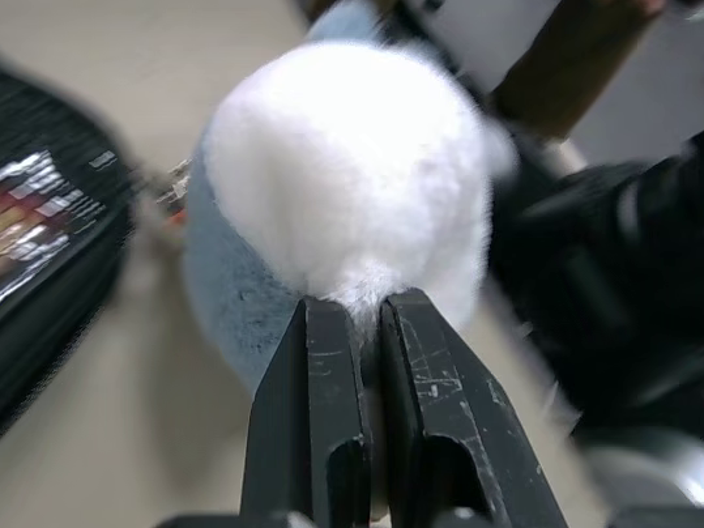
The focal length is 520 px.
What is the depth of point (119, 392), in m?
0.135
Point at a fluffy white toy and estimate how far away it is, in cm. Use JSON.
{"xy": [338, 188], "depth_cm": 8.5}
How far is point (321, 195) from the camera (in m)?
0.086
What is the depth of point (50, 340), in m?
0.129
